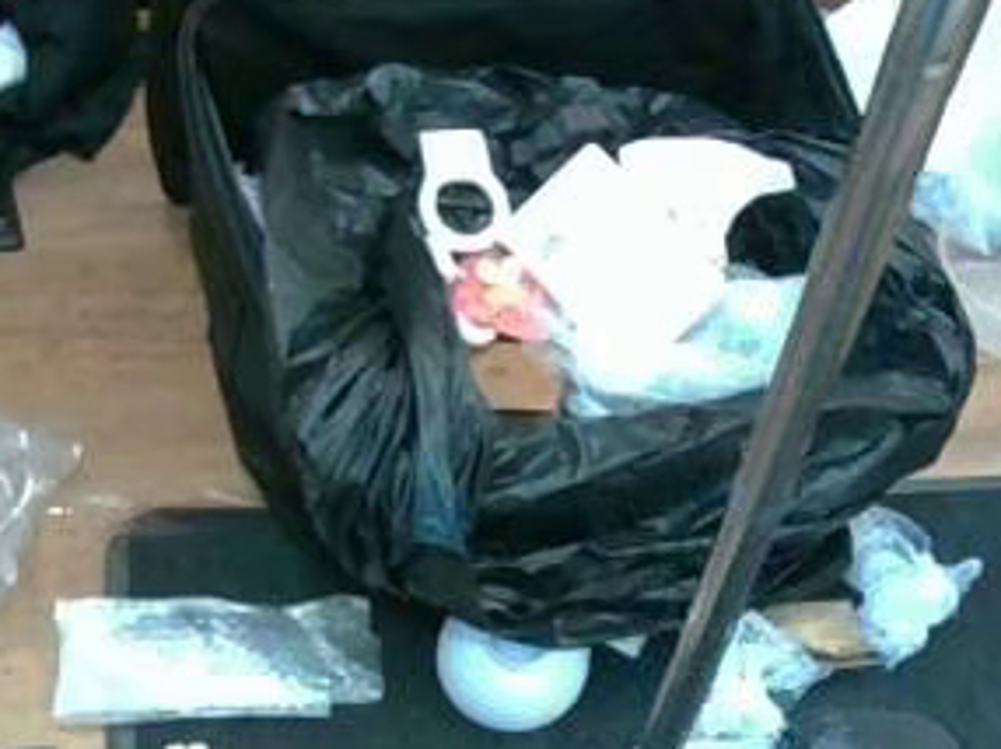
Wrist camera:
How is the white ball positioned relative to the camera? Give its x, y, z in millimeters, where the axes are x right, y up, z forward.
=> (-122, -81, 897)
